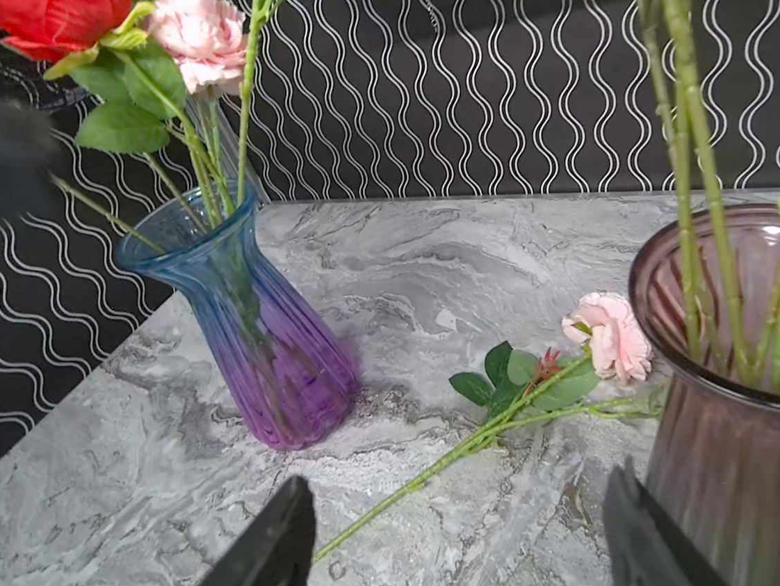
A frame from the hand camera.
If you packed items into a bag while scanning the picture left to right, would the mauve vase at <285, 368> go in after the pale pink flower at <619, 344>? Format: JSON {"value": "no"}
Seen by the camera, which item is not farther right, the mauve vase at <285, 368> or the purple-brown ribbed vase at <749, 461>? Format: JSON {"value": "the mauve vase"}
If the pale pink flower at <619, 344> were knocked straight sideways toward the closer of the photo's left and right edges, which edge would it head for, left or right? Format: JSON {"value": "right"}
With pixel x growing to the right, is the purple-brown ribbed vase at <749, 461>'s x-coordinate smaller or larger than the gripper's in the camera image? Format: JSON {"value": "larger"}
